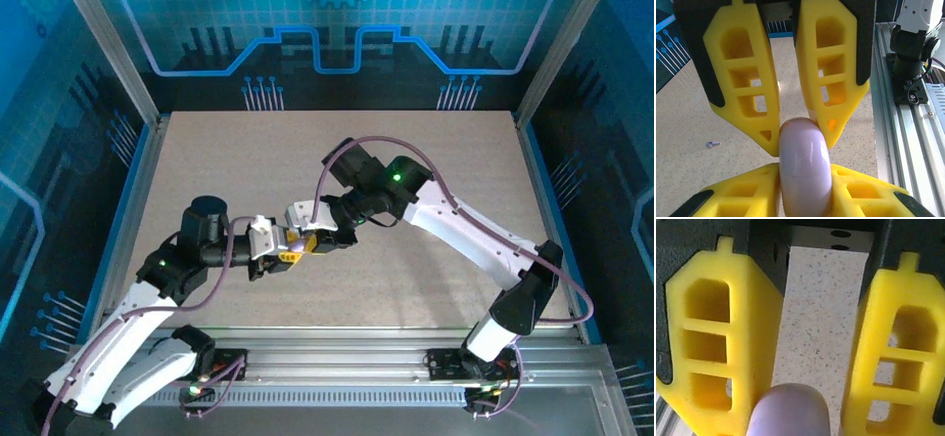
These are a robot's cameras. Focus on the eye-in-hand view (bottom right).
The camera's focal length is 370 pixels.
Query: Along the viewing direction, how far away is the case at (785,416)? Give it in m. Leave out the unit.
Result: 0.082
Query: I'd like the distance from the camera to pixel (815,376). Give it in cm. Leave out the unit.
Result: 38.2
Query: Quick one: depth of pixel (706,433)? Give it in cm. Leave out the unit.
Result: 9.3
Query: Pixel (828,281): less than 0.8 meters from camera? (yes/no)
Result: Yes
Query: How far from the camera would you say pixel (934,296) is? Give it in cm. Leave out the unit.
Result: 7.8
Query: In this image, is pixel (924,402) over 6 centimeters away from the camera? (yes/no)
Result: Yes
